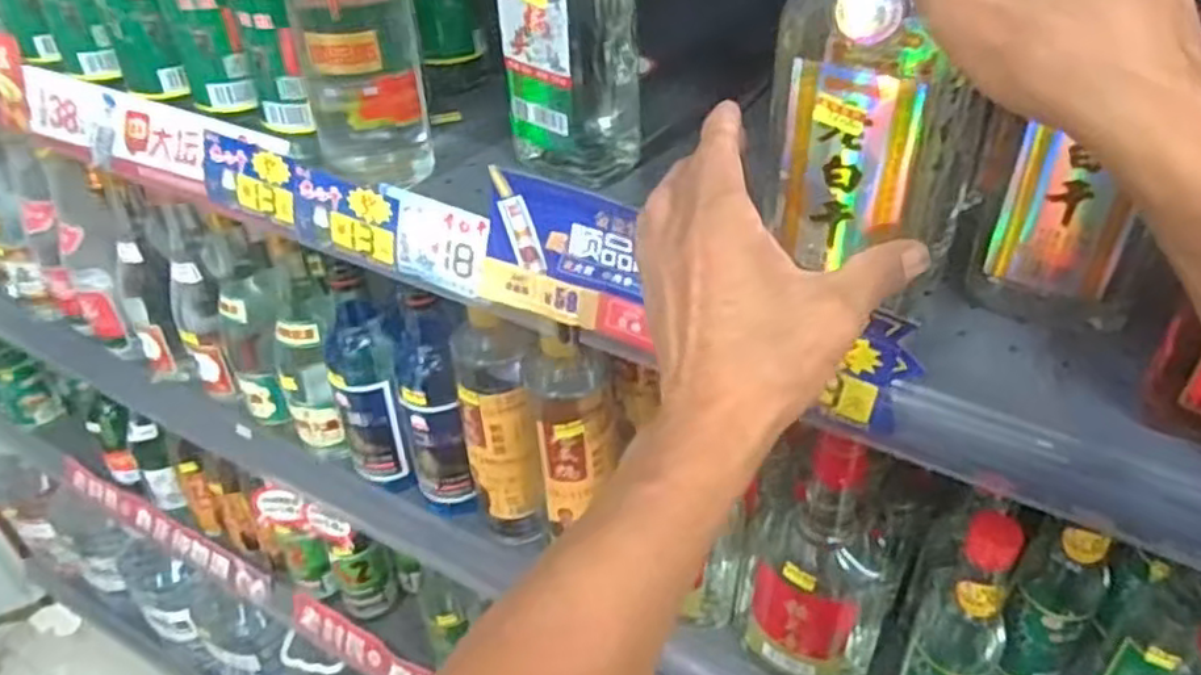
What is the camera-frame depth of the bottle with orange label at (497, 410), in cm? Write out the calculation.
Edges: (481, 307), (512, 539)
Actual size across the view ≈ 18.5 cm
Size in pixels = sqrt((512 - 481)^2 + (539 - 307)^2) = 234 px
Focal length ≈ 860 px
Distance = focal length * actual size / size in pixels = 860 * 18.5 / 234 = 68.0 cm
